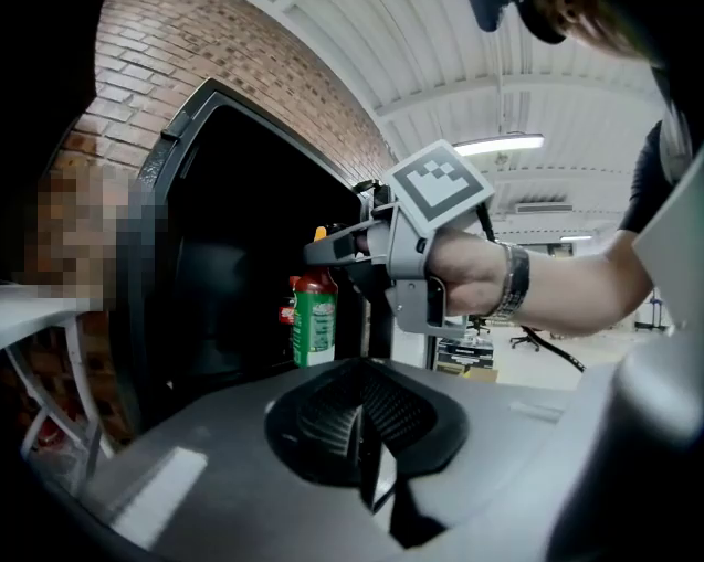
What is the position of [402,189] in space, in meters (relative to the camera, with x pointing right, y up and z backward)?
(0.039, 0.070, -0.114)

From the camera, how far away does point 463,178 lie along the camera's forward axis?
9.7 cm

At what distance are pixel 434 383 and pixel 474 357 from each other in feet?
5.011

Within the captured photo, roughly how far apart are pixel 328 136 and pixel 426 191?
1.046m

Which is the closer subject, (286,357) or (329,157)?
(286,357)

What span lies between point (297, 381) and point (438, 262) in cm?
12.5

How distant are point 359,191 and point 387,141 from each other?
181.9 cm

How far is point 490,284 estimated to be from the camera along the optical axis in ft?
0.375

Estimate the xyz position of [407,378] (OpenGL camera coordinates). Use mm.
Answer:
(29, -51, -78)

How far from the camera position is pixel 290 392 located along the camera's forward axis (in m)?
0.065

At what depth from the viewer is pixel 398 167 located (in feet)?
0.385

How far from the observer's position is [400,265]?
0.404 feet

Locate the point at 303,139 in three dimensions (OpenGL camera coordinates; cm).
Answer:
(-7.9, 22.7, -21.5)

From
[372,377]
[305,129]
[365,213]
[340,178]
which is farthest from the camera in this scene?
[305,129]

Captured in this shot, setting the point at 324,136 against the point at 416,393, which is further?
the point at 324,136

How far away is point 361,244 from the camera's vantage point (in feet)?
0.490

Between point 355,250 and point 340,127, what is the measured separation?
122.2 centimetres

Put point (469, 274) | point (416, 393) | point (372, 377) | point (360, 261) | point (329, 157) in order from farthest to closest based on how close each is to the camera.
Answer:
point (329, 157)
point (360, 261)
point (469, 274)
point (372, 377)
point (416, 393)

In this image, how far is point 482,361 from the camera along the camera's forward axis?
1062mm

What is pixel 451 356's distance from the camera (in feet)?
4.071

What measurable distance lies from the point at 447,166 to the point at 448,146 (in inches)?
0.87

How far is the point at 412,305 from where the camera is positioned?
13.6cm
